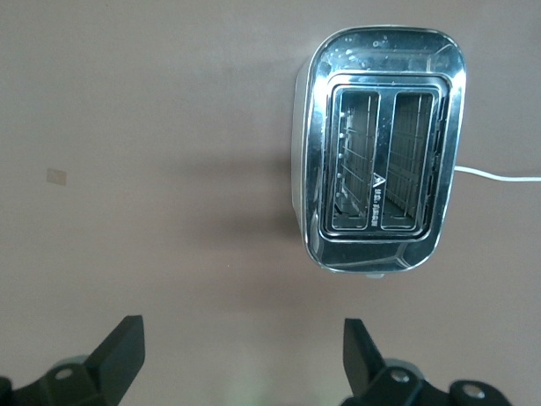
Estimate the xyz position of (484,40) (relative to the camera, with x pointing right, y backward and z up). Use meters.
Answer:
(0.302, -0.477, 0.229)

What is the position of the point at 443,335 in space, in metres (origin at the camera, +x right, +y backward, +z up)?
(0.314, -0.614, -0.241)

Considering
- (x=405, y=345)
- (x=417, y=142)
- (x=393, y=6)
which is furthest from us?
(x=405, y=345)

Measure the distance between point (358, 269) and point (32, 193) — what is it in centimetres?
50.7

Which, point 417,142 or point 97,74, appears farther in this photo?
point 97,74

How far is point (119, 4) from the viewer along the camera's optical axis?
460 millimetres

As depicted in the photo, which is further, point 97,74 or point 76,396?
point 97,74

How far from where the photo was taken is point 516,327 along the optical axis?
2.001 feet

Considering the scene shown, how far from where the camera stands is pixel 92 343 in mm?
611

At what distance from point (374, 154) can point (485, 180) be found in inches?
11.97

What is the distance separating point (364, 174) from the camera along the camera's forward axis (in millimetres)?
368

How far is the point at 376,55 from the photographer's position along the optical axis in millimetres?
311

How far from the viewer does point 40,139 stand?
0.509 metres

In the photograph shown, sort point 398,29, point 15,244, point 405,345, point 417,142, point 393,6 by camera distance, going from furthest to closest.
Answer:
point 405,345
point 15,244
point 393,6
point 417,142
point 398,29

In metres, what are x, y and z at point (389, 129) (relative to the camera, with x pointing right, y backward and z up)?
(0.117, -0.334, 0.073)

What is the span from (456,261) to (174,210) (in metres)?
0.475

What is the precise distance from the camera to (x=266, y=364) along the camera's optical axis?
627 millimetres

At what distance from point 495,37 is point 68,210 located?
0.690m

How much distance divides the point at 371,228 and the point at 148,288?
403mm

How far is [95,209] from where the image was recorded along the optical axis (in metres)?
0.540

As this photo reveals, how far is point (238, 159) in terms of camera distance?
0.521 m

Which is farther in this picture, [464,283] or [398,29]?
[464,283]

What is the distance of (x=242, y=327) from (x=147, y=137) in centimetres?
35.8
